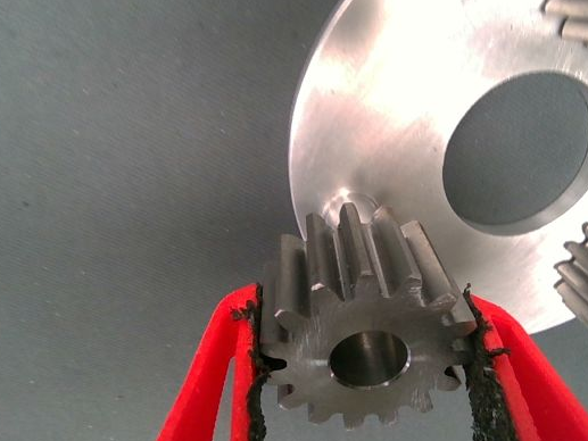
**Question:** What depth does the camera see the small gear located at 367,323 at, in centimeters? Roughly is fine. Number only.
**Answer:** 8

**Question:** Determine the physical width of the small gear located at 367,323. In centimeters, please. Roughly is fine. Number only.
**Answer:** 4

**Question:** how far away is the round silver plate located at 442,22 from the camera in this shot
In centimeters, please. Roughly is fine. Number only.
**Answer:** 11

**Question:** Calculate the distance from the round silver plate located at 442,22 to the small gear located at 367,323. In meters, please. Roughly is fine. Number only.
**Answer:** 0.07

